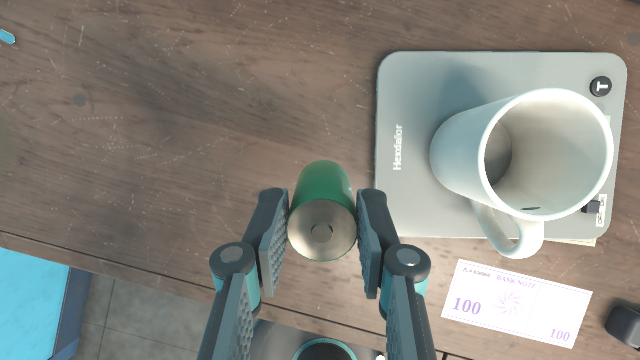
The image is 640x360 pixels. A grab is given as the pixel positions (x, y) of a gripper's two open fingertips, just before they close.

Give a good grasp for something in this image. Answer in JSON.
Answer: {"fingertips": [[507, 218], [520, 88]]}

